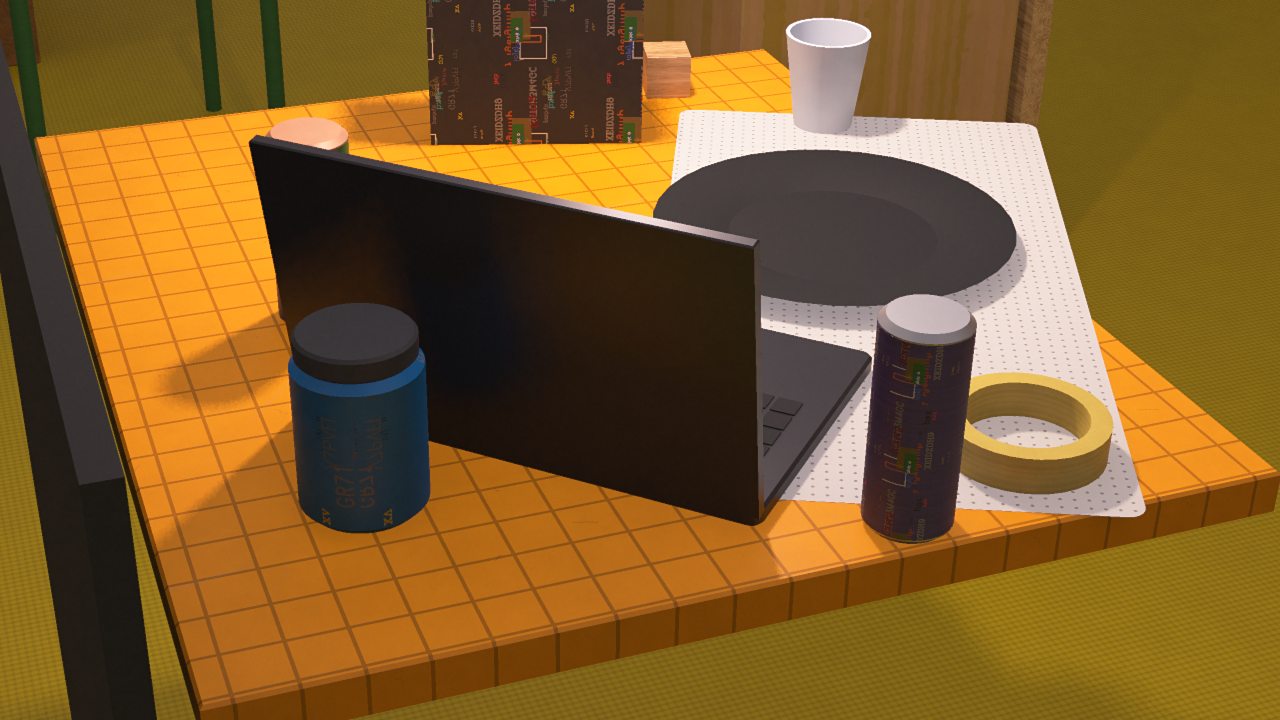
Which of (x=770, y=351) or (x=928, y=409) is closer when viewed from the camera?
(x=928, y=409)

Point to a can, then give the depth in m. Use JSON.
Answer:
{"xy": [917, 417], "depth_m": 1.050}

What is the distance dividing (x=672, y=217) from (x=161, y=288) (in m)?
0.367

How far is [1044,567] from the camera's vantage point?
2333mm

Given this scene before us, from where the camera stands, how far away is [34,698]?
2090 millimetres

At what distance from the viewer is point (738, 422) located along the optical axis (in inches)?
41.74

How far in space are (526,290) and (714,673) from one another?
115.4 centimetres

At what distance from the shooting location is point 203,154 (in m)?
1.546

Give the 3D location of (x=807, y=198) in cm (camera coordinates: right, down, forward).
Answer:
(12.7, -12.2, 148.4)

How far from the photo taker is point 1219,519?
1167 millimetres

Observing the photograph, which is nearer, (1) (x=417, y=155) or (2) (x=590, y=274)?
(2) (x=590, y=274)

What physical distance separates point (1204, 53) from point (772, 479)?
300.2cm

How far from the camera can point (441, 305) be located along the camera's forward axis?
1103mm

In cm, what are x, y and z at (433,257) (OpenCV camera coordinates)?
(-11.4, -5.7, 108.3)

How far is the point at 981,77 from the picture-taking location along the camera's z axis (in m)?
2.703

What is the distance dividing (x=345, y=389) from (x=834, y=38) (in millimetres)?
714

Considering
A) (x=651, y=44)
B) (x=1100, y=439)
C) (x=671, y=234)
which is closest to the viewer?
(x=671, y=234)

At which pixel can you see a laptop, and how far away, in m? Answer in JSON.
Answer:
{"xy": [564, 327], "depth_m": 1.073}

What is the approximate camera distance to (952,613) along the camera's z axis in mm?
2250
